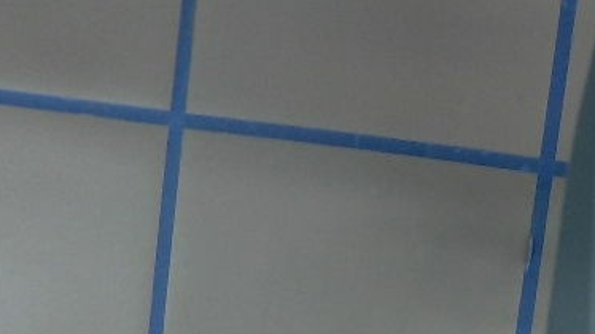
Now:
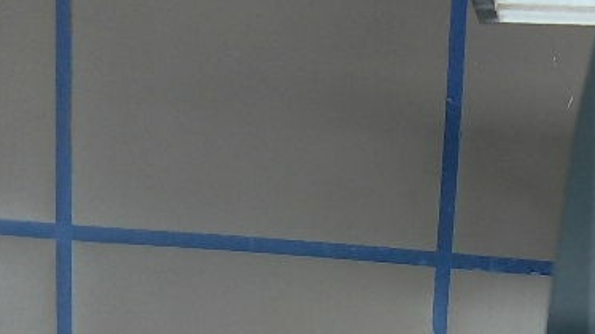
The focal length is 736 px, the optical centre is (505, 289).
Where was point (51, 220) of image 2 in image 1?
[167, 107]
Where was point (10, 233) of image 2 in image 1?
[124, 118]
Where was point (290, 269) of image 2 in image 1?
[391, 169]
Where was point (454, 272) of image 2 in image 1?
[555, 180]
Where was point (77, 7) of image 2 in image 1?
out of view
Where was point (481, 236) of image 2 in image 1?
hidden
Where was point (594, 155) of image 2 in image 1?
moved
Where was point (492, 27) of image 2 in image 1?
out of view
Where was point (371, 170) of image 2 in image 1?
[480, 73]
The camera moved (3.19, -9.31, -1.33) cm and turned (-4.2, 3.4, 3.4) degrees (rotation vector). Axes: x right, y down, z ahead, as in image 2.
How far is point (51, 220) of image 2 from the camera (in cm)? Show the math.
Same point in image 1: (167, 107)
Lens distortion: small
Corrected for the turn = (167, 107) rotated by (4.2, -3.4, -3.4) degrees = (92, 65)
Parallax in y = 65 - 220 = -155 px
Pixels from centre = 65 - 289 = -224 px
Depth = (focal length × move down - pixels from centre × move ahead) / parallax = (736 × (-9.31) - (-224) × (-1.33)) / (-155) = (-6852.16 - 297.92) / (-155) = -7150.08 / (-155) = 46.1 cm
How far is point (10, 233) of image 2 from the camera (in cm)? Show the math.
Same point in image 1: (124, 118)
Lens distortion: small
Corrected for the turn = (124, 118) rotated by (4.2, -3.4, -3.4) degrees = (47, 79)
Parallax in y = 79 - 233 = -154 px
Pixels from centre = 79 - 289 = -210 px
Depth = (focal length × move down - pixels from centre × move ahead) / parallax = (736 × (-9.31) - (-210) × (-1.33)) / (-154) = (-6852.16 - 279.3) / (-154) = -7131.46 / (-154) = 46.3 cm
